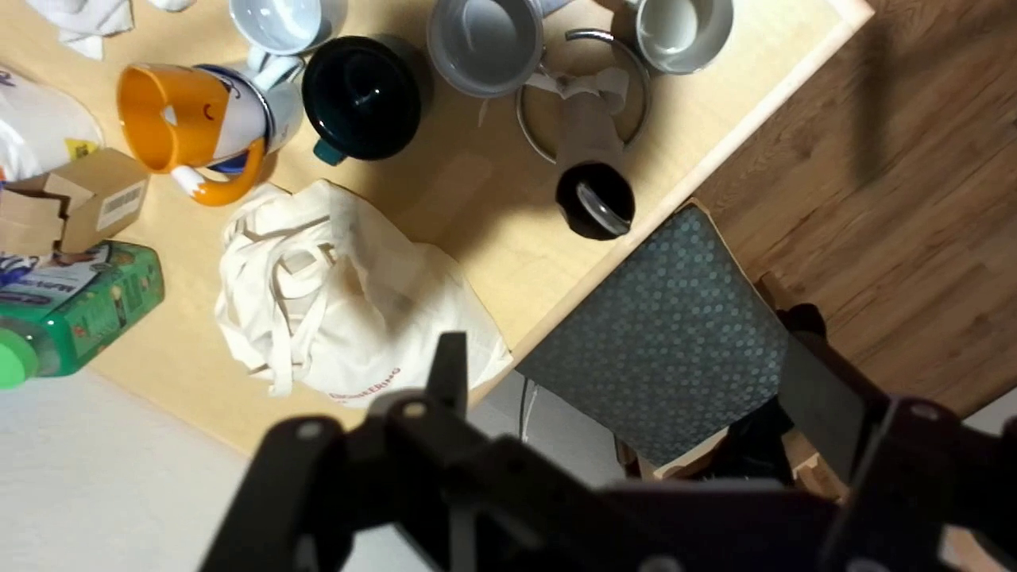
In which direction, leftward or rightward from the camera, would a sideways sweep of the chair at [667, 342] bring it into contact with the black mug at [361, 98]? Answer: leftward
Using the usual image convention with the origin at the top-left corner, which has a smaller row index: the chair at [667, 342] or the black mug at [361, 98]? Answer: the black mug
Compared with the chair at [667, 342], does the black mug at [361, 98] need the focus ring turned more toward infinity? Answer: no
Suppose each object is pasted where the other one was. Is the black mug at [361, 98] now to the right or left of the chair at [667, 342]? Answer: right
